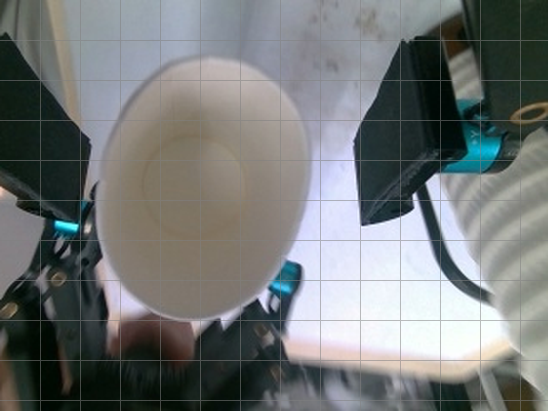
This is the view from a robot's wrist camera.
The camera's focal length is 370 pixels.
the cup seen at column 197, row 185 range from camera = 0.144 metres.
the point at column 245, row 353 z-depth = 0.157 metres.
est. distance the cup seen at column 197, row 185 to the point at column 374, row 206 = 0.076 metres.
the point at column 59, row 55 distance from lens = 0.231 metres.
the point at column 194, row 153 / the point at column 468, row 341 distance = 0.509 metres.
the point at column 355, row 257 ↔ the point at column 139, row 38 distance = 0.273 metres.
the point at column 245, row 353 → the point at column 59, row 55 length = 0.217 metres.
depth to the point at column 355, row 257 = 0.377 metres.
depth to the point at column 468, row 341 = 0.508 metres.
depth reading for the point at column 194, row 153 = 0.142 metres.
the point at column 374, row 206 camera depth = 0.091 metres.
